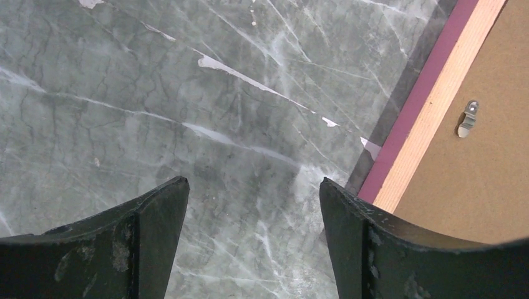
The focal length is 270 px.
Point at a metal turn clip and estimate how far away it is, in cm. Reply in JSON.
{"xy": [473, 106], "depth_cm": 16.9}
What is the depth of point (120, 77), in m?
0.155
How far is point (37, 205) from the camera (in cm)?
16.0
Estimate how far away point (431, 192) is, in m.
0.173
